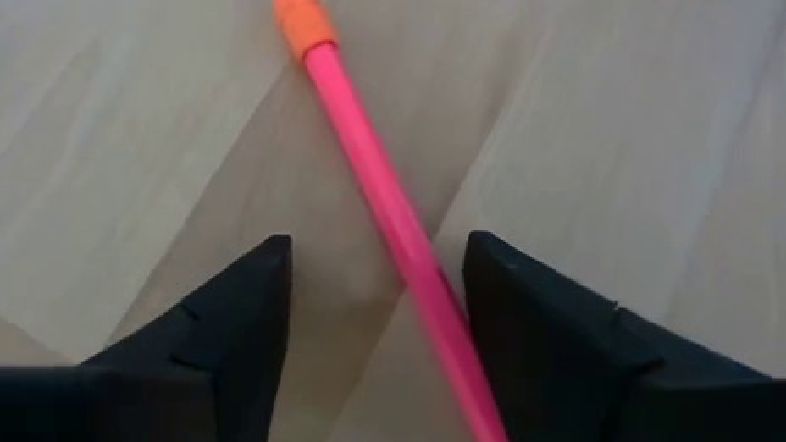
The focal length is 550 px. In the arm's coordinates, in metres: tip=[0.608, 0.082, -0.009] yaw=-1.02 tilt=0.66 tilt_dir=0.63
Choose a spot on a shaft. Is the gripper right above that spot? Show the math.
Shaft: at (419, 244)
Going straight down, the gripper lands at: (380, 268)
Gap right in the picture ≈ 0.006 m
Gap up in the picture ≈ 0.000 m
Picture right, in the arm's axes = (cos(yaw), sin(yaw)) = (cos(-1.02), sin(-1.02)) = (0.523, -0.852)
Picture up, in the arm's axes = (-sin(yaw), cos(yaw)) = (0.852, 0.523)
Move = gap right × picture right + gap up × picture up = 0.006 × (0.523, -0.852) + 0.000 × (0.852, 0.523) = (0.003, -0.005) m
Goal = tip + move = (0.608, 0.082) + (0.003, -0.005) = (0.611, 0.077) m
Distance to move = √(0.003² + (-0.005)²) = 0.006 m
Lined up (within 0.02 m)? 0.006 < 0.02, so yes
